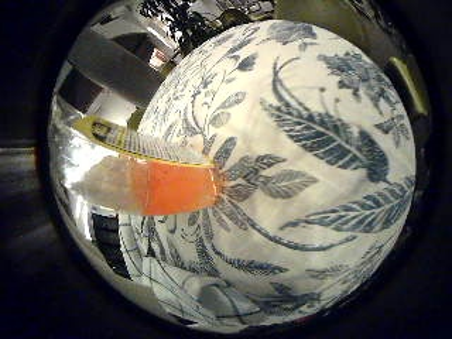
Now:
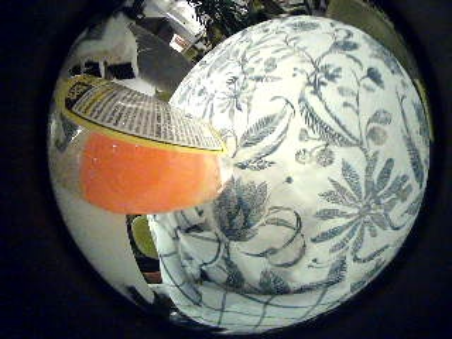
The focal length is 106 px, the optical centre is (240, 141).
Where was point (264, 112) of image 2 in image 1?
[170, 122]
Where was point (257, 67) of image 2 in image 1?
[180, 88]
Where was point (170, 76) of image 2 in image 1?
[147, 94]
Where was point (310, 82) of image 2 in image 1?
[194, 94]
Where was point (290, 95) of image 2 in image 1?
[182, 107]
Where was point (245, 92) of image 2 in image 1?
[169, 109]
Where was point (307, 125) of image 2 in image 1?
[181, 126]
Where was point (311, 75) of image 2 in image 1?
[197, 87]
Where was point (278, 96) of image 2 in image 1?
[178, 109]
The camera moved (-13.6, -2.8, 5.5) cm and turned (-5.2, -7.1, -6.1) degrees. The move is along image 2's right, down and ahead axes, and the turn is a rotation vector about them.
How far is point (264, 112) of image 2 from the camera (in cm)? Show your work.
In image 1: (170, 122)
Lens distortion: too large to triangulate
Depth by eye ≈ 13.3 cm
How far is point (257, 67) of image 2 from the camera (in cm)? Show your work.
In image 1: (180, 88)
Lens distortion: too large to triangulate
Depth by eye ≈ 16.9 cm
